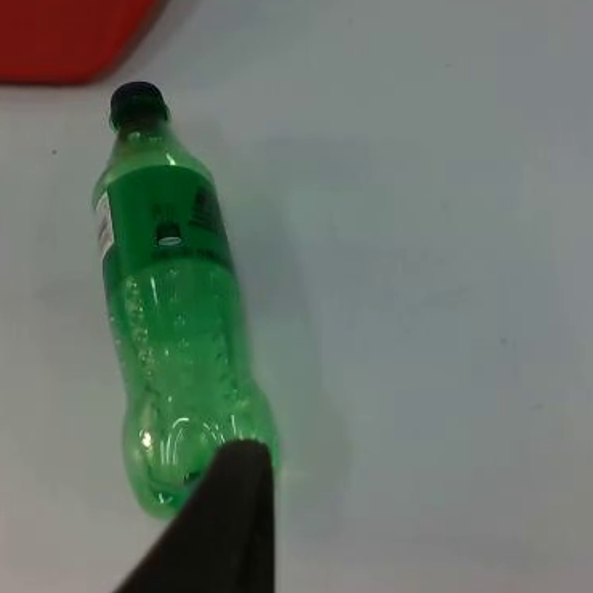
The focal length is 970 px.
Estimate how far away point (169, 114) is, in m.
0.576
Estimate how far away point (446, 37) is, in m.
0.608
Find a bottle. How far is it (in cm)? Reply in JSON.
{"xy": [194, 395], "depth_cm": 37.1}
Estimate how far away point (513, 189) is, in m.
0.523
